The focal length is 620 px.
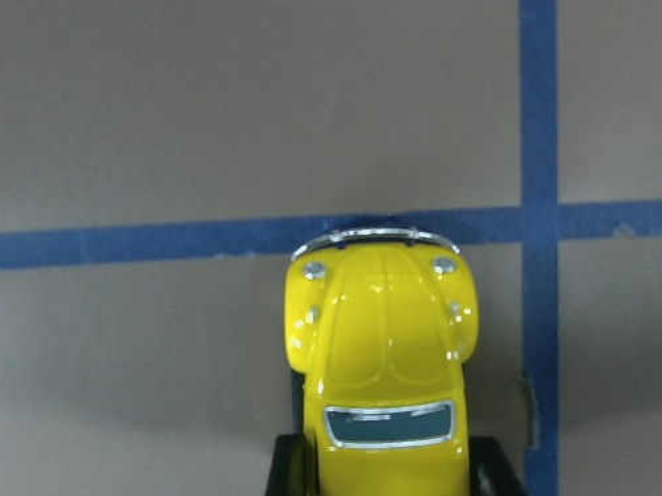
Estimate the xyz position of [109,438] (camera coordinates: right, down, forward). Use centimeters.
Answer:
(-6.3, 5.4, 17.9)

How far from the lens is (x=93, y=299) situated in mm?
171

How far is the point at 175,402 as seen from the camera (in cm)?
17.7

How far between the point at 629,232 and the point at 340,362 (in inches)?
3.59

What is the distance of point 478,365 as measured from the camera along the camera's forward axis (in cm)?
17.5

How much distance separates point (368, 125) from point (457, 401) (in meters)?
0.07

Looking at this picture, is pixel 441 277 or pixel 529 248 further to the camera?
pixel 529 248

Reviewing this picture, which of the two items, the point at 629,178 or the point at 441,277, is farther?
the point at 629,178

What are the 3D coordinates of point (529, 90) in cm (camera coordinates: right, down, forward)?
(5.2, -4.1, 16.3)

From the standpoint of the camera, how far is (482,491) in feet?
0.42

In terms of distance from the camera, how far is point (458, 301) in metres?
0.14

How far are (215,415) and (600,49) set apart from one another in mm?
145

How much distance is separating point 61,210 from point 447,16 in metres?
0.11

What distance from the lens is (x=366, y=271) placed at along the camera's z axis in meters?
0.14

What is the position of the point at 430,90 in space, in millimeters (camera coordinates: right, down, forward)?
(26, -41, 162)

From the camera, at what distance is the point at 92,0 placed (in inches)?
6.20

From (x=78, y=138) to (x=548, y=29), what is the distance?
0.412 feet

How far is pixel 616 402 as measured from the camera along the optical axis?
178mm

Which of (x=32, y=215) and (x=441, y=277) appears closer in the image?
(x=441, y=277)

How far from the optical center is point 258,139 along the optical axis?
16.4 cm

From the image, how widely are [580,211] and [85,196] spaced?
133mm
